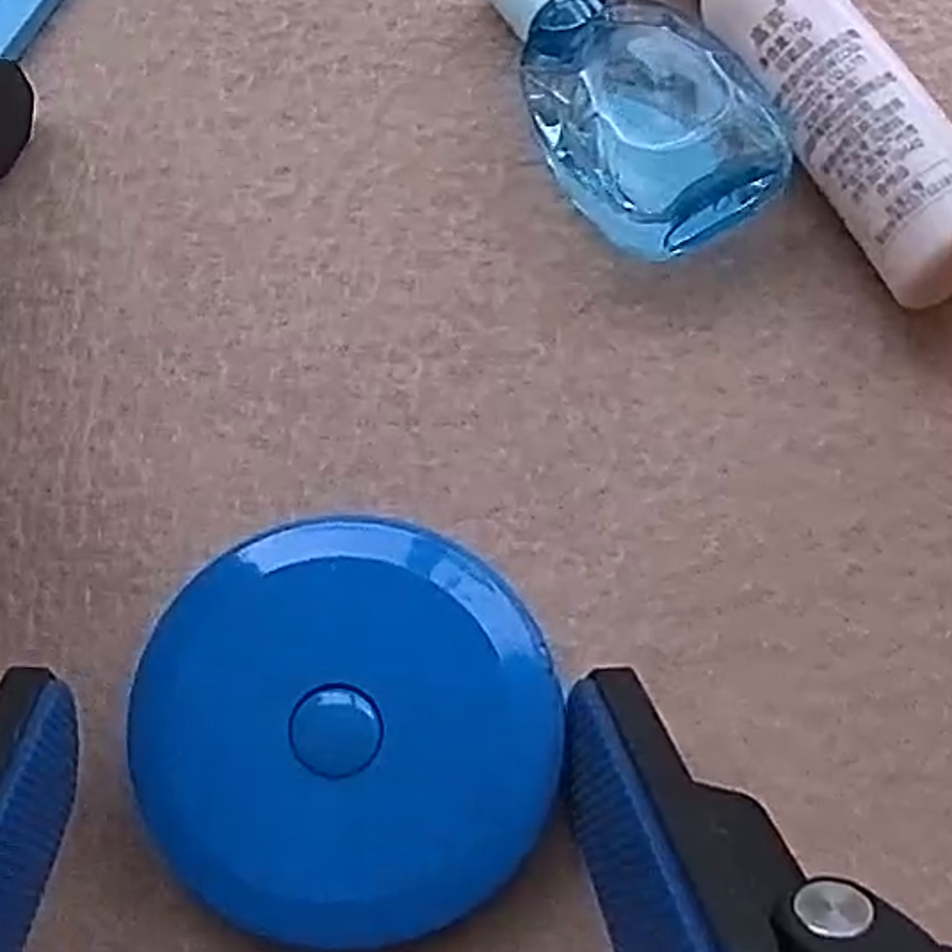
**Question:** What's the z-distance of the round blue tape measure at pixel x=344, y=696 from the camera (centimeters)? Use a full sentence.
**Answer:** The range from the camera to the round blue tape measure at pixel x=344, y=696 is 11.6 cm.

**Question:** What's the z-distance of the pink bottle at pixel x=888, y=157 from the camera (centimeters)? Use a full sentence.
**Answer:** The range from the camera to the pink bottle at pixel x=888, y=157 is 12.1 cm.

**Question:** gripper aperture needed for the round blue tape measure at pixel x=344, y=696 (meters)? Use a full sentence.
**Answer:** The span of the round blue tape measure at pixel x=344, y=696 from edge to edge is 0.048 m.

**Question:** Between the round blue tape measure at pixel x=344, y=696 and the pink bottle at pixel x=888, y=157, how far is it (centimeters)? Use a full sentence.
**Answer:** The pink bottle at pixel x=888, y=157 and the round blue tape measure at pixel x=344, y=696 are 9.2 cm apart.

